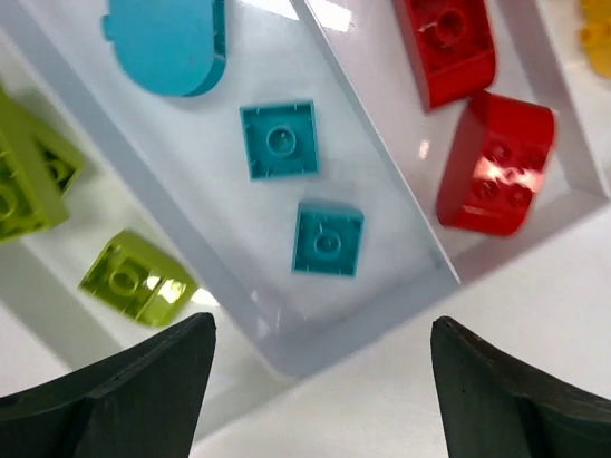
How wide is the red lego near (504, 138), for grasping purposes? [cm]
4.4cm
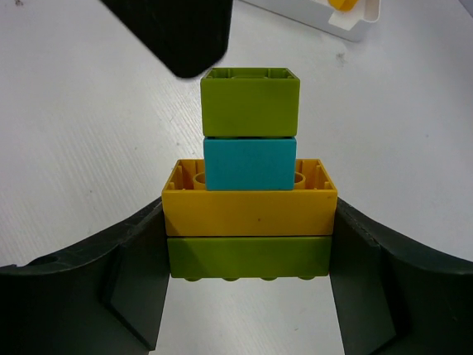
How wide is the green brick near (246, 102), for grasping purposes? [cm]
3.1cm
